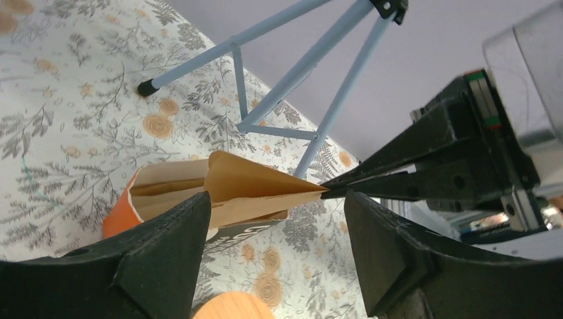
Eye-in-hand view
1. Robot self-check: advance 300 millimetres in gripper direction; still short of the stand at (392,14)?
no
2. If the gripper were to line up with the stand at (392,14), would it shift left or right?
Looks like right.
